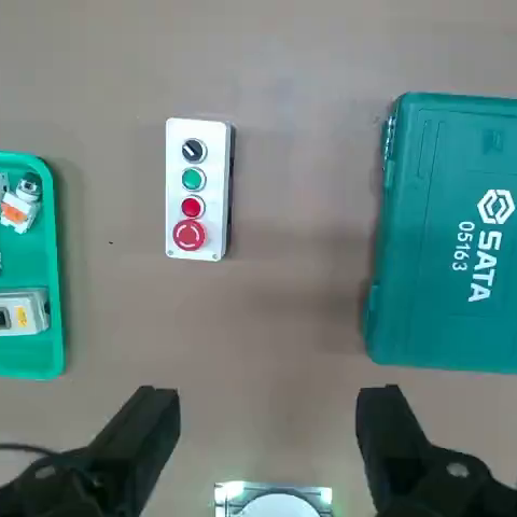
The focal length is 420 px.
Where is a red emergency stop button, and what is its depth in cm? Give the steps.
Pixel: (189, 233)
Opposite edges: (173, 235), (206, 235)
Apparent size = 206 - 173 = 33 px
Real size ≈ 3.9 cm
Depth = focal length · real size / apparent size = 420 · 3.9 / 33 = 49.6 cm
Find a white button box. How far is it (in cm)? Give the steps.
Pixel: (217, 194)
Opposite edges: (195, 258), (200, 119)
Apparent size = √((200 - 195)² + (258 - 119)²) = 139 px
Real size ≈ 16.7 cm
Depth = focal length · real size / apparent size = 420 · 16.7 / 139 = 50.5 cm
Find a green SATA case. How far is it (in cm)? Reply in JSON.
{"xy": [487, 231], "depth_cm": 50.5}
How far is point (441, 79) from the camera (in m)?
0.526
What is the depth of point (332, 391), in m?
0.650
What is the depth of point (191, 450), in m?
0.688
